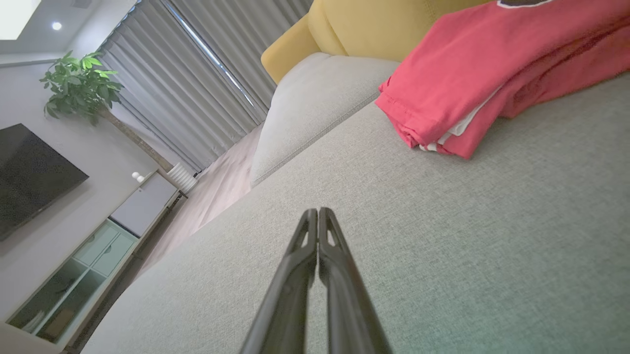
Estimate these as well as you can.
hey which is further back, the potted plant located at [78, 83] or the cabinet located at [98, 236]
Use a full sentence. Checking the potted plant located at [78, 83] against the cabinet located at [98, 236], the farther from the camera turns out to be the potted plant.
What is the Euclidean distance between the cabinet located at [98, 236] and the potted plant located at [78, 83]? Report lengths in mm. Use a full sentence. From the cabinet located at [98, 236] to the potted plant located at [78, 83] it is 1819 mm.
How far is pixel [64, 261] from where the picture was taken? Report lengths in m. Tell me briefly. The camera sees pixel [64, 261] at a depth of 1.643 m.
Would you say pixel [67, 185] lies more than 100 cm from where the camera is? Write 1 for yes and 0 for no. 1
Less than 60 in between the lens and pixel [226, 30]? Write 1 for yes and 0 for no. 0
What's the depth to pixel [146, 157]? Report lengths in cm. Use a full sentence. Seen from the camera, pixel [146, 157] lies at a depth of 321.9 cm.
